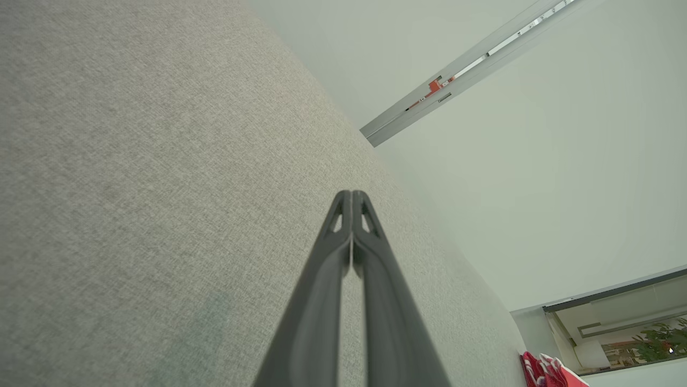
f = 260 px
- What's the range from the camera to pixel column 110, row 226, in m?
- 0.126 metres
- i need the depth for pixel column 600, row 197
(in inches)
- 28.9 inches
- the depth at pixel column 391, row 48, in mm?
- 628 millimetres
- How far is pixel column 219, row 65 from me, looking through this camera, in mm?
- 238 millimetres
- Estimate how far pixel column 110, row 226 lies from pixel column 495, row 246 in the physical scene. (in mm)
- 1043 millimetres
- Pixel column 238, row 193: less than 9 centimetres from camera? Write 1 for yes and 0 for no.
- 0
